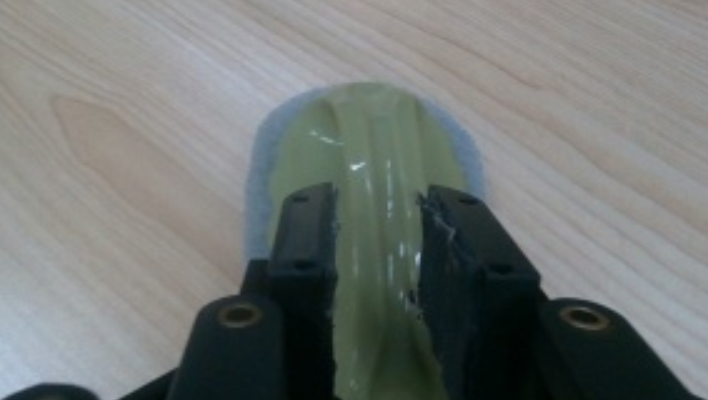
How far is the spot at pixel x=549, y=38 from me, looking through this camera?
about 24.1cm

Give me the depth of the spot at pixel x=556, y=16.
about 24.8cm

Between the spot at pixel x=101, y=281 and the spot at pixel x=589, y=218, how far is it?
about 17.5cm

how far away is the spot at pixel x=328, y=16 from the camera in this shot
about 23.7cm

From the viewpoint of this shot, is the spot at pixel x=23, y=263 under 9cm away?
nope

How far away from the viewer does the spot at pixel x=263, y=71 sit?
about 22.1cm

